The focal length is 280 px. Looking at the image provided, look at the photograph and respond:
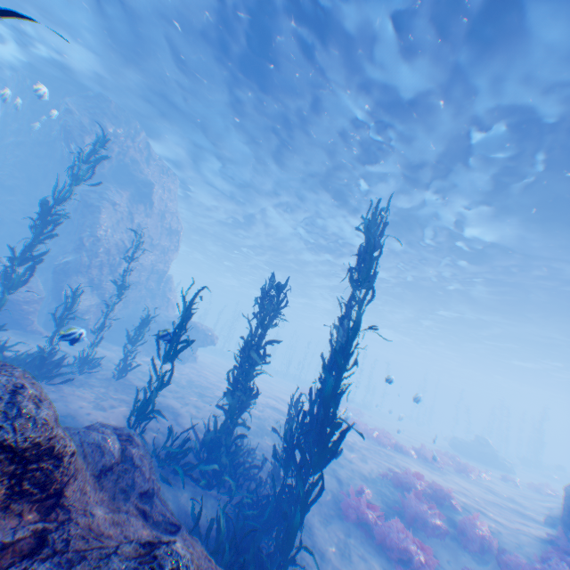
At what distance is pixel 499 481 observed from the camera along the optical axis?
1880 centimetres

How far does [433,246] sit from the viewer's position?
18719mm

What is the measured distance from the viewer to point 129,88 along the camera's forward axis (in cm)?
1451

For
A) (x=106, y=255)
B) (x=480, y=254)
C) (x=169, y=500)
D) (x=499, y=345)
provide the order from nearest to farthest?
(x=169, y=500), (x=106, y=255), (x=480, y=254), (x=499, y=345)

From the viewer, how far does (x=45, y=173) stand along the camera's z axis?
17.2m

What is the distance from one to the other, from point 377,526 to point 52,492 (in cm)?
911

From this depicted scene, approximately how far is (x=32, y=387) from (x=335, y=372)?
604 cm

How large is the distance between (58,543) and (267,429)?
34.6 feet

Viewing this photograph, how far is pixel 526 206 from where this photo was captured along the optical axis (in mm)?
12891

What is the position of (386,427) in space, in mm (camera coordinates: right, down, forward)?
(9225, 12931, 25781)

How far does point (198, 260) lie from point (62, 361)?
39327 mm

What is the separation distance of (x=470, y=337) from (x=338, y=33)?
3740cm

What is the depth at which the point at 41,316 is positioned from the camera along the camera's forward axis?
1548 cm

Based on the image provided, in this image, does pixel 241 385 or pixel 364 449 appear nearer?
pixel 241 385

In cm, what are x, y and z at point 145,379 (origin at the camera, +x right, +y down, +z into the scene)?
(-604, 411, 1236)

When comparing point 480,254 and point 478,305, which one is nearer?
point 480,254

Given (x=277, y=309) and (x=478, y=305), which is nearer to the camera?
(x=277, y=309)

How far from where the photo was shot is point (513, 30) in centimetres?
751

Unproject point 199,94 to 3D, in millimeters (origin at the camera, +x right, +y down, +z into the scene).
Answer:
(-3968, -8872, 13297)

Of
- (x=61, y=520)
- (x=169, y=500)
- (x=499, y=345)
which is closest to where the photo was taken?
(x=61, y=520)

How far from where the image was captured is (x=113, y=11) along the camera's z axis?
10.8m

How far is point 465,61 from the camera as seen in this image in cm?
852

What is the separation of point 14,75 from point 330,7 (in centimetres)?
1951
